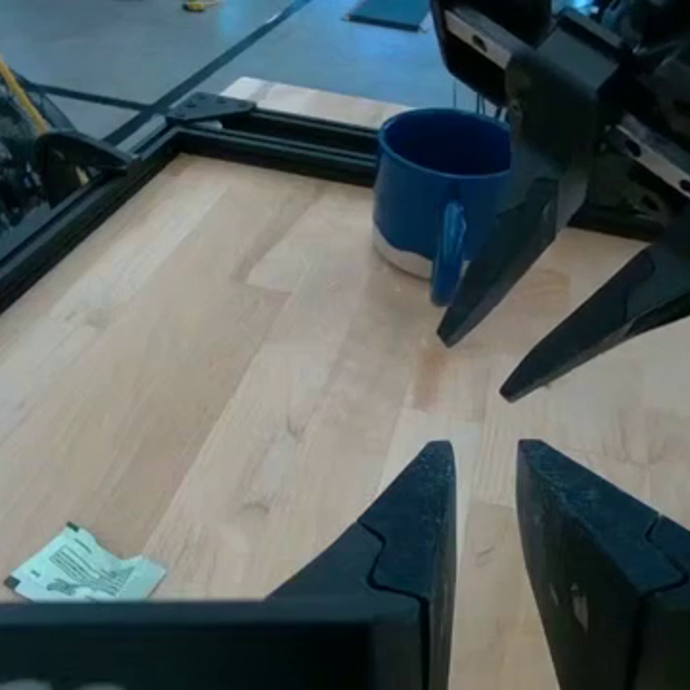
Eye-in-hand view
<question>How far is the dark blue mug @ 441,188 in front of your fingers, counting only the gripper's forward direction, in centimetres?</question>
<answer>29.8 cm.</answer>
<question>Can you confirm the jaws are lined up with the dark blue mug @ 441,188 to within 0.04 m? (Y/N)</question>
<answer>Y.</answer>
